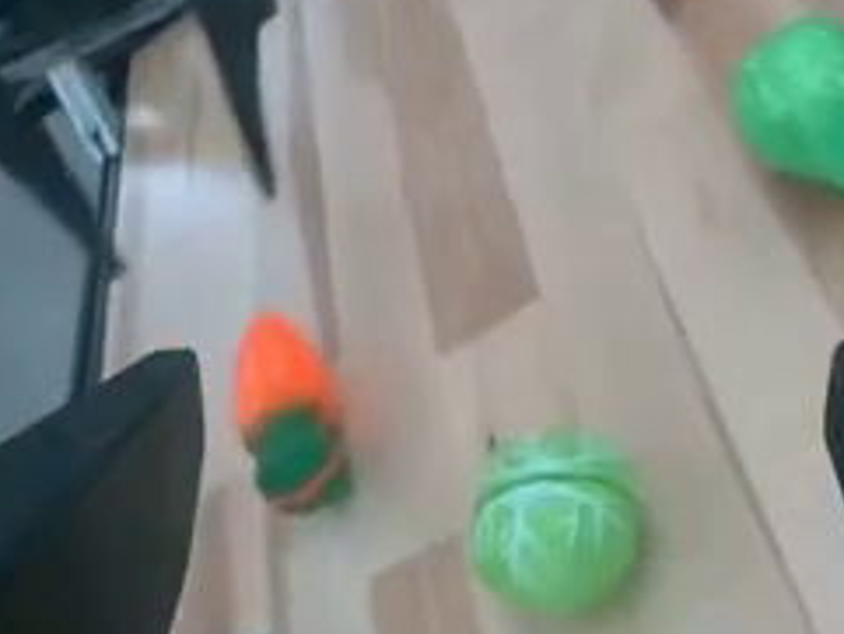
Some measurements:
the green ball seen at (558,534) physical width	47 mm
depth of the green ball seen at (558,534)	308 mm
